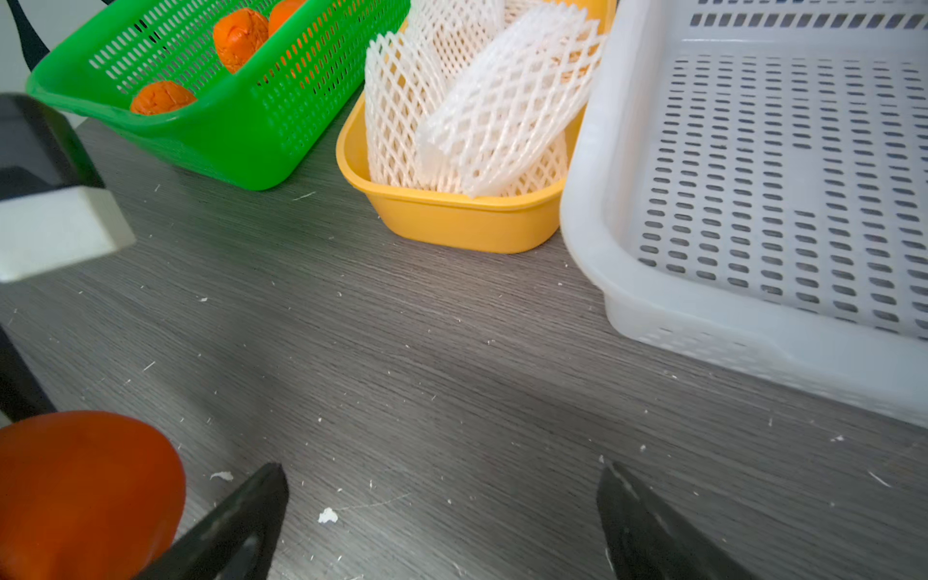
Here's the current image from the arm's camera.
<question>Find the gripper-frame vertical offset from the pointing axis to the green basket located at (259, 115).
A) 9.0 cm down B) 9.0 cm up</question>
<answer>B</answer>
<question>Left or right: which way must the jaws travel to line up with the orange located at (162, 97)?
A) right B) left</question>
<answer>B</answer>
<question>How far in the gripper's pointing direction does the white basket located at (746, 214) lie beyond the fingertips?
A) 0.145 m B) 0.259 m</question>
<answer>A</answer>
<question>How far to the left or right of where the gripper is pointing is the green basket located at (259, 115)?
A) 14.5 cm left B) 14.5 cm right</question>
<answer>A</answer>
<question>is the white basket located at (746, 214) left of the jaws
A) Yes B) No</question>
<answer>B</answer>
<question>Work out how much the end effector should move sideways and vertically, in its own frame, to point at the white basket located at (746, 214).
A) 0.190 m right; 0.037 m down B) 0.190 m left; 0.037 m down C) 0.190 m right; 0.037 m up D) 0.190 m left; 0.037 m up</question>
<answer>C</answer>
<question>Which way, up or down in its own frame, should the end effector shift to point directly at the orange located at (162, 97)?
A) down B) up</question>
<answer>B</answer>
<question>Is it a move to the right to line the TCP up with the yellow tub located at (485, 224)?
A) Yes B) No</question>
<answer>A</answer>
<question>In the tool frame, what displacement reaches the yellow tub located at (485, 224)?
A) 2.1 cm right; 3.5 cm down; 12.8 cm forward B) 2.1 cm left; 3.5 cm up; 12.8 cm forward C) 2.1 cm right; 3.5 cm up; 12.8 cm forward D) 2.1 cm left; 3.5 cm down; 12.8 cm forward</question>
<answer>C</answer>
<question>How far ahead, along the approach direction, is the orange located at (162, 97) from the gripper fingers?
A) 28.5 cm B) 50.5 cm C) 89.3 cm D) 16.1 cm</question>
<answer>A</answer>
